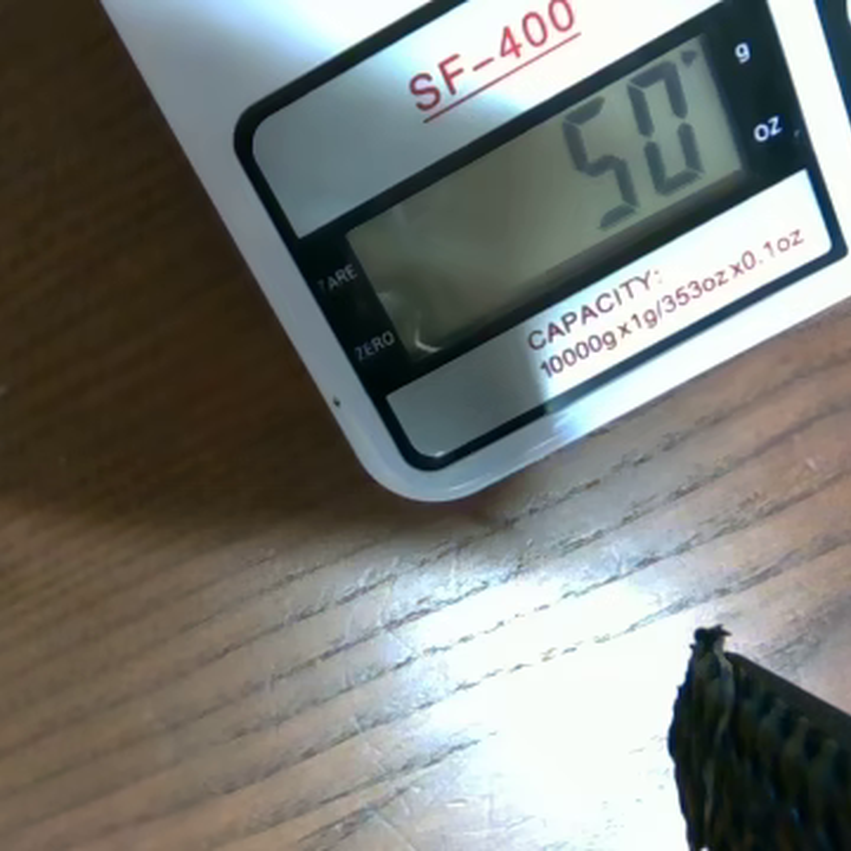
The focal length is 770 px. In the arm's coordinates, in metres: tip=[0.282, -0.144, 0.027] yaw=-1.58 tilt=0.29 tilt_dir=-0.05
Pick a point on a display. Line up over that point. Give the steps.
Display: pixel (577, 187)
Spot straight below the gripper: (310, 584)
Gap right in the picture ~ 0.035 m
Gap up in the picture ~ 0.064 m
Picture right, in the arm's axes = (cos(yaw), sin(yaw)) = (cos(-1.58), sin(-1.58)) = (-0.009, -1.000)
Picture up, in the arm's axes = (-sin(yaw), cos(yaw)) = (1.000, -0.009)
Move = gap right * picture right + gap up * picture up = 0.035 * (-0.009, -1.000) + 0.064 * (1.000, -0.009) = (0.064, -0.036) m
Target = tip + move = (0.282, -0.144) + (0.064, -0.036) = (0.346, -0.180) m
Distance to move = sqrt(0.064**2 + (-0.036)**2) = 0.073 m
Lined up before moving (within 0.02 m)? 0.073 >= 0.02, so no
